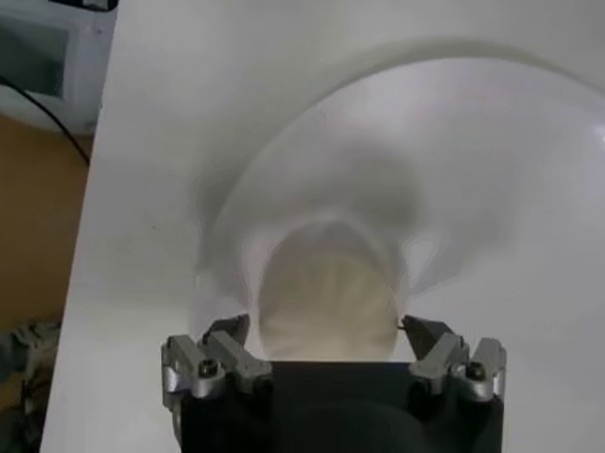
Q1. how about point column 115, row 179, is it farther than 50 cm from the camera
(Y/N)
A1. N

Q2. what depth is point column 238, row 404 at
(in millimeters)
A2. Seen from the camera, point column 238, row 404 lies at a depth of 141 mm.

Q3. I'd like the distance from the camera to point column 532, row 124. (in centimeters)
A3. From where the picture was taken, point column 532, row 124 is about 23.7 cm away.

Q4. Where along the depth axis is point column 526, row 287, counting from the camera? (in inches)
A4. The depth of point column 526, row 287 is 10.0 in.

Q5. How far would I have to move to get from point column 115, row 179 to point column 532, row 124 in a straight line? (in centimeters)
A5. The distance of point column 115, row 179 from point column 532, row 124 is about 25.5 cm.

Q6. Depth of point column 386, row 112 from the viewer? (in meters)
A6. Point column 386, row 112 appears at a camera distance of 0.235 m.

